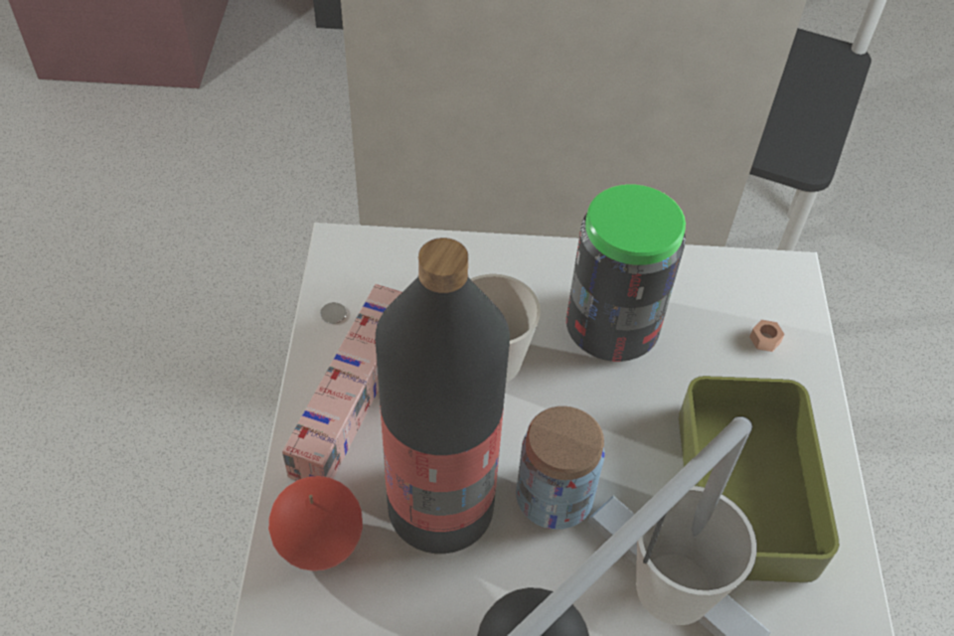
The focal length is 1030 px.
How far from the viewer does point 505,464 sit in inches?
34.70

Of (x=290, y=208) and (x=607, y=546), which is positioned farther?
(x=290, y=208)

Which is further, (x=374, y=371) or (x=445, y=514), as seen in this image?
(x=374, y=371)

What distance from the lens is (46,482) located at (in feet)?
6.121

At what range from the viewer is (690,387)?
0.883m

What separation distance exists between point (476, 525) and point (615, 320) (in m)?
0.219

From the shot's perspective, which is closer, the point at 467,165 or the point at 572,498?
the point at 572,498

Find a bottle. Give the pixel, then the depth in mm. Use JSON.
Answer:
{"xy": [441, 401], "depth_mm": 654}

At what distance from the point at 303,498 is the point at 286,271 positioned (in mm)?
1453

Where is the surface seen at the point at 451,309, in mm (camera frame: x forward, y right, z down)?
(624, -15, -5)

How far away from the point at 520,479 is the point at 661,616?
0.156 m

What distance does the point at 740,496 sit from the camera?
0.866 metres

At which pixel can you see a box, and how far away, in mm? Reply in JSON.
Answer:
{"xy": [340, 397], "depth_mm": 866}

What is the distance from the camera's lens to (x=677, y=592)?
679mm

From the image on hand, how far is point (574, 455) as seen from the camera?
779 millimetres

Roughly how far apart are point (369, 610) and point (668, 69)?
30.10 inches

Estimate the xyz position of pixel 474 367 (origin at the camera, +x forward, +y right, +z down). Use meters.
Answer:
(0.645, -0.002, 0.031)

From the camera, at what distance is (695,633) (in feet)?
2.609

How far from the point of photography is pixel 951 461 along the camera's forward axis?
1954 millimetres
